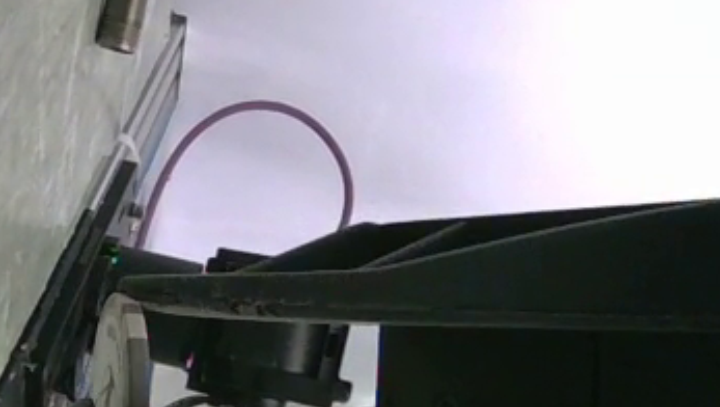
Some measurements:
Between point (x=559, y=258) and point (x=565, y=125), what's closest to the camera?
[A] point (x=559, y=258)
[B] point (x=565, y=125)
A
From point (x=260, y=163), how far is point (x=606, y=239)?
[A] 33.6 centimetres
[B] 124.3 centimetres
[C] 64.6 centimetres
C
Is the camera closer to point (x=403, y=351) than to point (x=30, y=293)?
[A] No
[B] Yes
B
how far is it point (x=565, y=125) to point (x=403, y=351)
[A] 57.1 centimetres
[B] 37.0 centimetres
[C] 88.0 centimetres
A
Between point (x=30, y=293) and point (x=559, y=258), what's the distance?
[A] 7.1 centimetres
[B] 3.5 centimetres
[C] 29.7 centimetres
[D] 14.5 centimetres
C
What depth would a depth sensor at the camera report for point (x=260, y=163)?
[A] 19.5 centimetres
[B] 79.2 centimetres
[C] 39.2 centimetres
B
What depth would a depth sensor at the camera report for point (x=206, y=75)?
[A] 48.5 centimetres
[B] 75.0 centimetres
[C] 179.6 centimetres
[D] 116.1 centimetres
B
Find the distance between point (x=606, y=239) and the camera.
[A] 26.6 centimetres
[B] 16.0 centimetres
B
